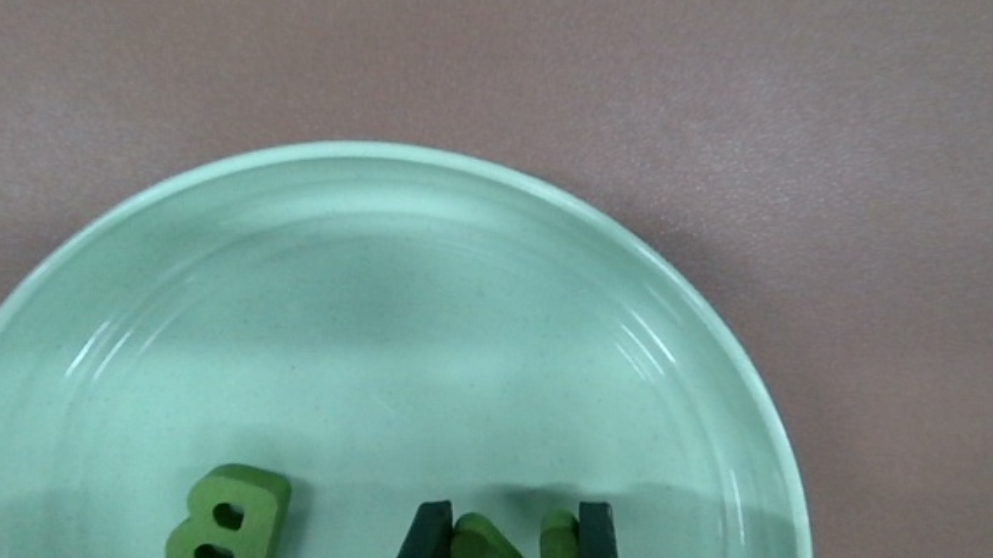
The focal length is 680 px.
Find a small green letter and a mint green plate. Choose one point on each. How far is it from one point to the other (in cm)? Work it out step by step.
Small green letter: pixel (221, 551), depth ≈ 17.2 cm
Mint green plate: pixel (388, 325), depth ≈ 16.6 cm
Difference in the image plane ≈ 7.3 cm
Depth difference = 17.2 - 16.6 = 0.6 cm
Straight-line distance = √(difference in the image plane² + depth difference²) = √(7.3² + 0.6²) = 7.3 cm
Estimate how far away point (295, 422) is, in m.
0.169
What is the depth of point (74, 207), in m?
0.167
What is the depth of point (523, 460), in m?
0.170
